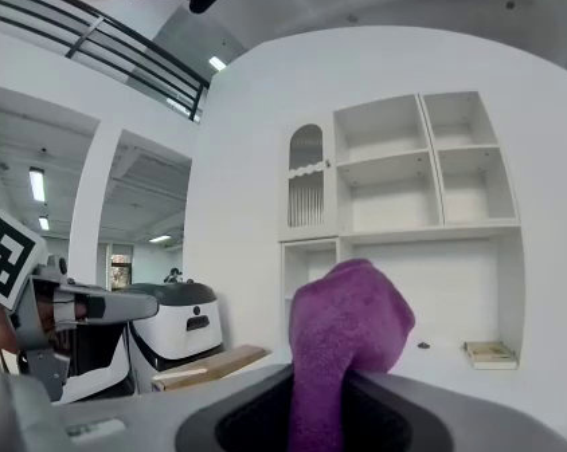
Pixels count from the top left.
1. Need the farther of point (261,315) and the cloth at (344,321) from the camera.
point (261,315)
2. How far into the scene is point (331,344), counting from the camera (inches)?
3
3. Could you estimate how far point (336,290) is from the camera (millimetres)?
100
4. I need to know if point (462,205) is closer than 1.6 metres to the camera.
Yes.
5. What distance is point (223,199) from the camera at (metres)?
1.68
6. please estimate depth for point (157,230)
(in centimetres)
516
